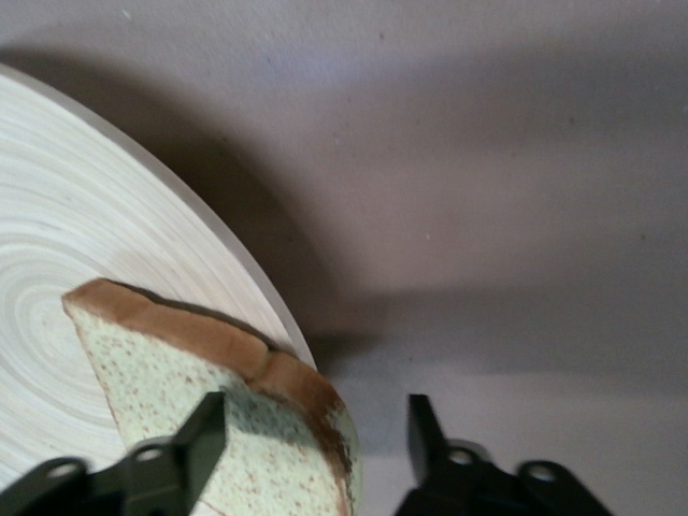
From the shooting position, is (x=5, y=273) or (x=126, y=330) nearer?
(x=126, y=330)

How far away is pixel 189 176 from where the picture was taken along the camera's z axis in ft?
0.584

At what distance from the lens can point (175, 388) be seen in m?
0.171

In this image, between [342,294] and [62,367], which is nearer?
[342,294]

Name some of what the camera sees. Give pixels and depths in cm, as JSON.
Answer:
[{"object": "bread", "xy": [172, 366], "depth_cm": 16.5}, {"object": "plate", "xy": [86, 247], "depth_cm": 18.3}]

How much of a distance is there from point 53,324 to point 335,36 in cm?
20.8

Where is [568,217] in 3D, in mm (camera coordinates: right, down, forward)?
(81, -15, 151)

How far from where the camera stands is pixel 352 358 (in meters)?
0.204

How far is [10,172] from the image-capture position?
0.540 ft

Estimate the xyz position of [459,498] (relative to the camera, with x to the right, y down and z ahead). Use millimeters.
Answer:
(25, 53, 91)

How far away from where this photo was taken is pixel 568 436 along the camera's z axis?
0.199 meters

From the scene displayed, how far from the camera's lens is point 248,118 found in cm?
16.0

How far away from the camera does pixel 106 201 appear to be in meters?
0.155

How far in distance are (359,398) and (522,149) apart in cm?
14.3

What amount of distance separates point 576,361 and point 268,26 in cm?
18.1

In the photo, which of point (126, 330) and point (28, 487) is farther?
point (126, 330)

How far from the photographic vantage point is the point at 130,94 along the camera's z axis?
166 millimetres

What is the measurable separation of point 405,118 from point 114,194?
0.357ft
